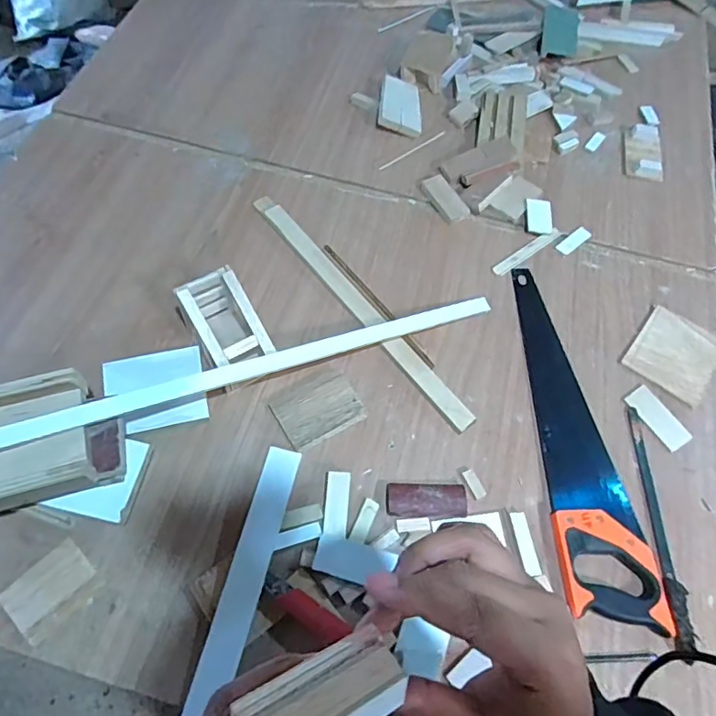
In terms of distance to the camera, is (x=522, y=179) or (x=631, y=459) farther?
(x=522, y=179)

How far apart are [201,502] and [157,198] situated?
52.8cm

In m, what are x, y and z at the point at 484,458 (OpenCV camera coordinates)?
(0.169, 0.134, 0.733)

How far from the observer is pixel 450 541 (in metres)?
0.276

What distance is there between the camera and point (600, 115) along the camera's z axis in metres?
1.094

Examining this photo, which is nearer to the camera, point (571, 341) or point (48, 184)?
point (571, 341)

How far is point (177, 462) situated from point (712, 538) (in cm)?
69.2

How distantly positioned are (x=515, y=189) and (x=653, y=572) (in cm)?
63.4

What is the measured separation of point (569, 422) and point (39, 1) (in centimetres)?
251.0

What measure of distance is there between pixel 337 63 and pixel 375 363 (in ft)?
2.277

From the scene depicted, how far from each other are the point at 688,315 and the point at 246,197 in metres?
0.740

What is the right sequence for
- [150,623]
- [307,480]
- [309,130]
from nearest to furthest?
[150,623], [307,480], [309,130]

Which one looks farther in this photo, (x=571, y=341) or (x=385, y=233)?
(x=385, y=233)

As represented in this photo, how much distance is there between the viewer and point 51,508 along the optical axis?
64.8cm

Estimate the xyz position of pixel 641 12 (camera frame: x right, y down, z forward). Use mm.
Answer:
(670, -817, 1297)

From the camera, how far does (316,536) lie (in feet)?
2.175

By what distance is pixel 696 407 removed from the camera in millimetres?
786

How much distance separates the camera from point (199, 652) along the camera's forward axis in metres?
0.613

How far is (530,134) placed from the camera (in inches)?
41.31

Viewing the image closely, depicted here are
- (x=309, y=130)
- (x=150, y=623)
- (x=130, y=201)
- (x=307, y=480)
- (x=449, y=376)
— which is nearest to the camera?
(x=150, y=623)

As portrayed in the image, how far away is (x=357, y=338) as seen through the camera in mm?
803

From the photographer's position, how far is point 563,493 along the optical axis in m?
0.709

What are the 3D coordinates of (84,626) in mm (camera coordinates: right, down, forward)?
(-308, 303, 619)
